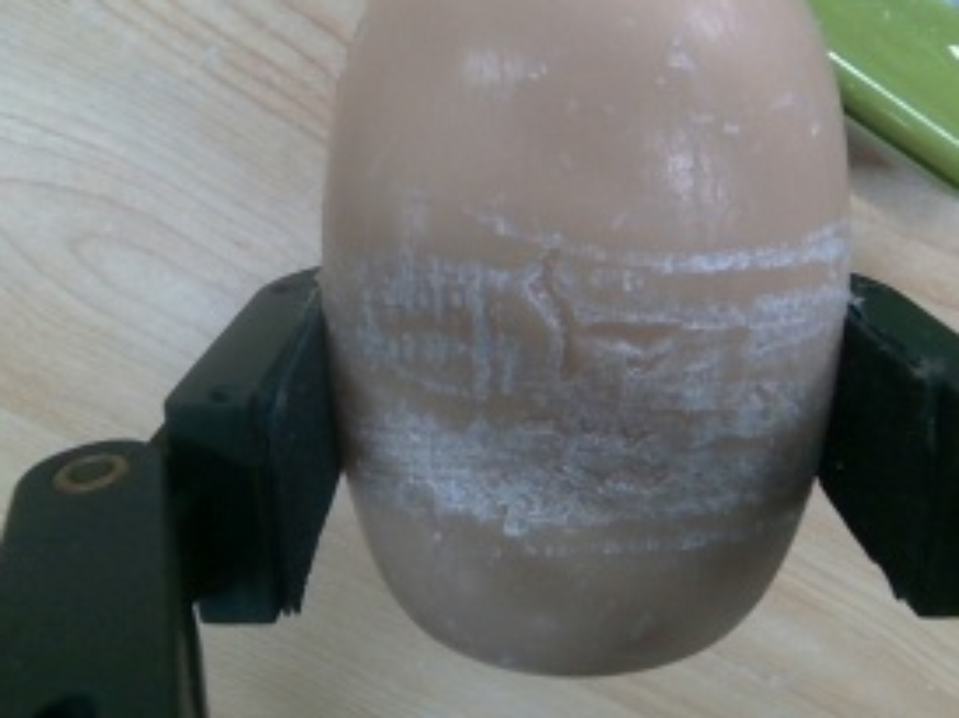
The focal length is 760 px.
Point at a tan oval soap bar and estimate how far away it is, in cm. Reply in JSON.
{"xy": [586, 201], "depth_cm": 6.6}
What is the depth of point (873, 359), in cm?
7.9
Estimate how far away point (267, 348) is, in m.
0.076
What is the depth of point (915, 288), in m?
0.159
